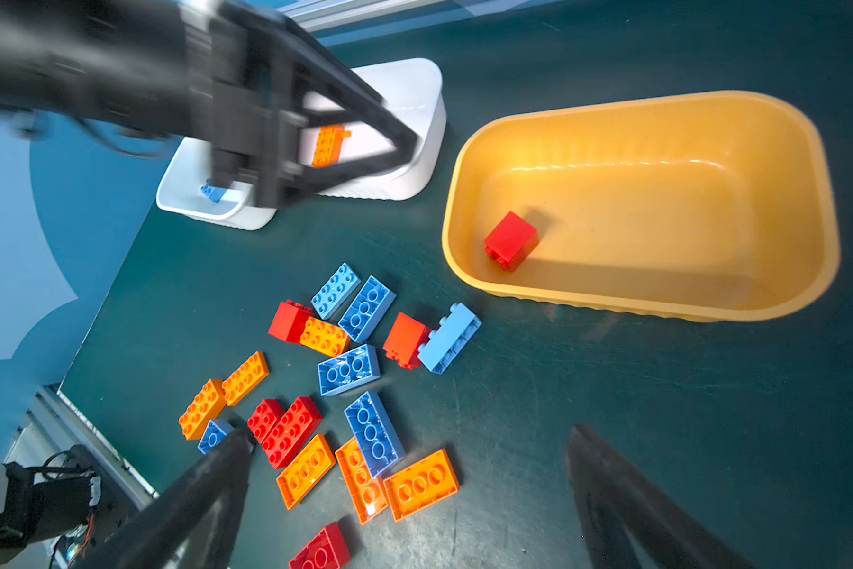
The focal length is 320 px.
Imagine wiping the image blank with a sideways stroke beginning at the left border. Does the yellow plastic tub @ (674,198) vanish ahead of the centre point?
no
To push the yellow plastic tub @ (674,198) off the nearer of the photo's left and right edges, which side of it do I poke, right or left?
left
